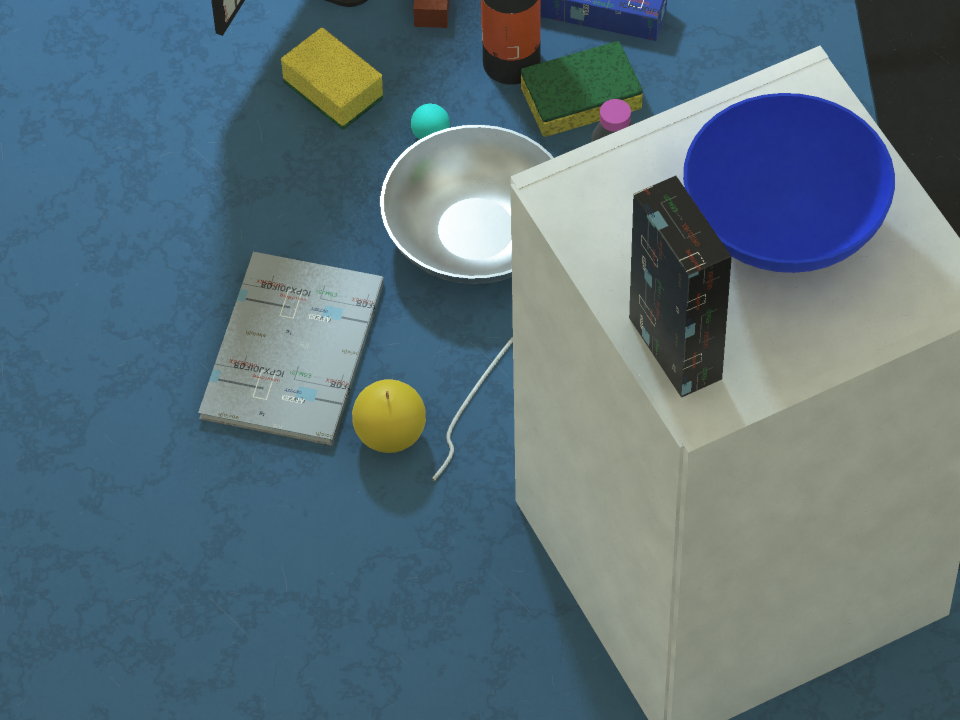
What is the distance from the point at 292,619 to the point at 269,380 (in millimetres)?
260

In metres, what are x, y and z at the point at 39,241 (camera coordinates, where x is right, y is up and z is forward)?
(-0.441, 0.119, 3.403)

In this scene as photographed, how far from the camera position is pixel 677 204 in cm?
258.0

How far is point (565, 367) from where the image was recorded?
9.431 ft

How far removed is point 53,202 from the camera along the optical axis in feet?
11.251

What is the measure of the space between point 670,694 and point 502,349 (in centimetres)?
46.3

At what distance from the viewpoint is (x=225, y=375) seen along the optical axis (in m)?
3.297

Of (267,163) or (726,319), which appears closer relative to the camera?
(726,319)

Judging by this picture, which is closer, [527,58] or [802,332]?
[802,332]

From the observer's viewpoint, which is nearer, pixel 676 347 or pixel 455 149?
pixel 676 347

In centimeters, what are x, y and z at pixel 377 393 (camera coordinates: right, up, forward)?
(-9.7, -3.2, 322.0)

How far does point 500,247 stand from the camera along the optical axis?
3384 mm

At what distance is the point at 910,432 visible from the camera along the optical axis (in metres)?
2.818

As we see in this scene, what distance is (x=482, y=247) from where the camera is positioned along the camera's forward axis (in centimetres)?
338.4

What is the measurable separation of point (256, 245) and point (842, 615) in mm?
738

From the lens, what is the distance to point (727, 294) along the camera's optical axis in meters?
2.595

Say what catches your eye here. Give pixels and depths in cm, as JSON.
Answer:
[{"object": "sponge", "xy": [332, 78], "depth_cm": 346.0}, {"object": "book", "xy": [291, 348], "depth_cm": 331.3}]

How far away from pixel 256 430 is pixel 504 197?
0.362 m
